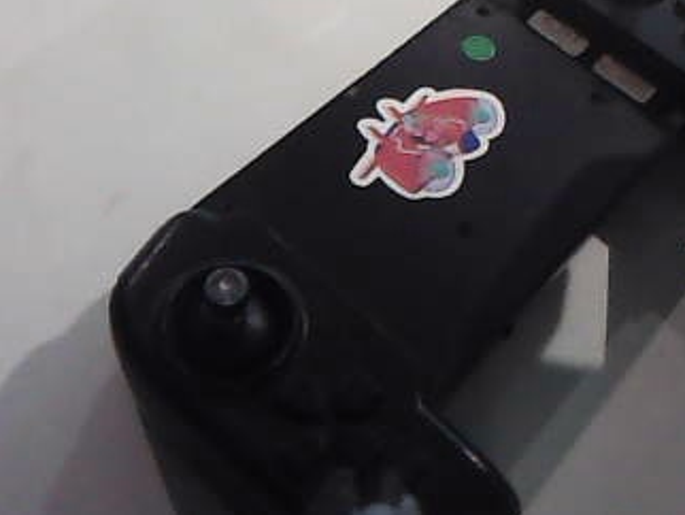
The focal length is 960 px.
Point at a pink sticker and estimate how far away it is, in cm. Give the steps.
Pixel: (428, 143)
Opposite edges: (364, 143), (490, 143)
Span in pixels = 490 - 364 = 126 px
Physical span ≈ 3.6 cm
Depth = focal length × physical span / span in pixels = 960 × 3.6 / 126 = 27.4 cm
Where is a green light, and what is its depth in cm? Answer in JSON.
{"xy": [479, 54], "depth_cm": 29.4}
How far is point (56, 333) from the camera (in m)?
0.25
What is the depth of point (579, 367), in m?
0.28
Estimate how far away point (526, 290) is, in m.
0.25
